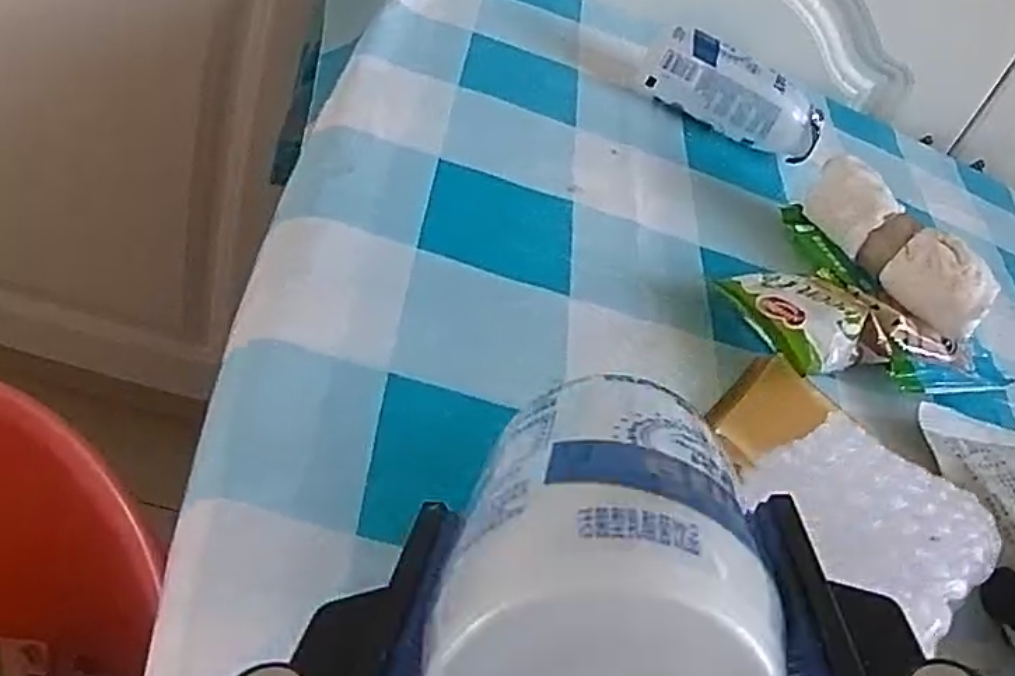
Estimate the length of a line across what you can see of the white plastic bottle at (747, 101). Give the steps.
Actual size ~ 9.4 cm
Opposite edges: (651, 49), (816, 138)
Apparent size = sqrt((816 - 651)**2 + (138 - 49)**2) = 187 px
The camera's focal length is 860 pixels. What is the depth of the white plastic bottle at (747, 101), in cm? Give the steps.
Distance = focal length * actual size / apparent size = 860 * 9.4 / 187 = 43.2 cm
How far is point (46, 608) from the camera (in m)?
0.35
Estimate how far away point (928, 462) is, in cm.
32.4
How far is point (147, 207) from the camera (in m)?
0.58
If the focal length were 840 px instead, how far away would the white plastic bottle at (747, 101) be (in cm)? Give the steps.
Distance = focal length * actual size / apparent size = 840 * 9.4 / 187 = 42.2 cm
